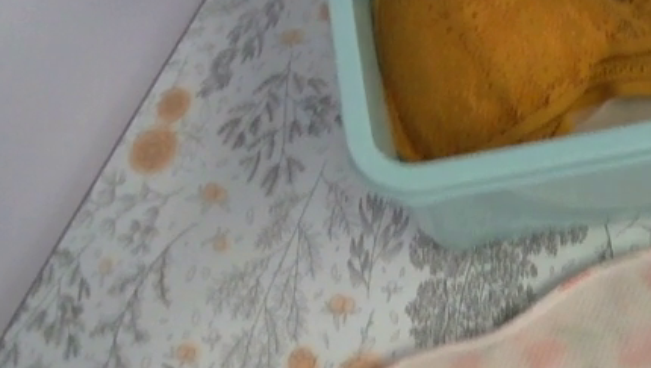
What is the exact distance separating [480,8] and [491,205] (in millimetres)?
97

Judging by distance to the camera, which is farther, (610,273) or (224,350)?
(224,350)

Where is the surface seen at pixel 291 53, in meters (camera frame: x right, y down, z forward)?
(-0.026, -0.098, 0.512)

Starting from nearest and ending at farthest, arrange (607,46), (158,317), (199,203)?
(607,46), (158,317), (199,203)

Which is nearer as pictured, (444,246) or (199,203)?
(444,246)

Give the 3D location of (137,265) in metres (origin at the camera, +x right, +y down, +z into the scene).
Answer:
(-0.134, 0.059, 0.466)

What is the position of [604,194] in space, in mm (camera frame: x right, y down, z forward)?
(138, 5, 321)

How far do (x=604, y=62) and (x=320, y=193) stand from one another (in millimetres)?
198

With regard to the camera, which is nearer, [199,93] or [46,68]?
[46,68]

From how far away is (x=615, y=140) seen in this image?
0.259 m

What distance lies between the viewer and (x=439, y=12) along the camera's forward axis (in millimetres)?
339

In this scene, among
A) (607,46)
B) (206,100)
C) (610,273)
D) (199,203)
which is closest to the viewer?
(607,46)

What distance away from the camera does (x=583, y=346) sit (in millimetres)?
363

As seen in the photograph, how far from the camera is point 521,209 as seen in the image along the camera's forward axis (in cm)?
33.0

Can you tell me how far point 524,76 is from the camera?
326mm

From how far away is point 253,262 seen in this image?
442 mm

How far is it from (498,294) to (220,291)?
0.183 meters

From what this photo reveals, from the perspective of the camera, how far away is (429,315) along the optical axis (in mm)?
395

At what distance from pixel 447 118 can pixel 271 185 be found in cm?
16.1

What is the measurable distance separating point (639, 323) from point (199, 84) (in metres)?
0.357

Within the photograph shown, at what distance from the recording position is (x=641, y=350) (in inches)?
13.91

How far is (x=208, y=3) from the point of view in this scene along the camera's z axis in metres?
0.559

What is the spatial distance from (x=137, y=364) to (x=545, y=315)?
26.6 cm
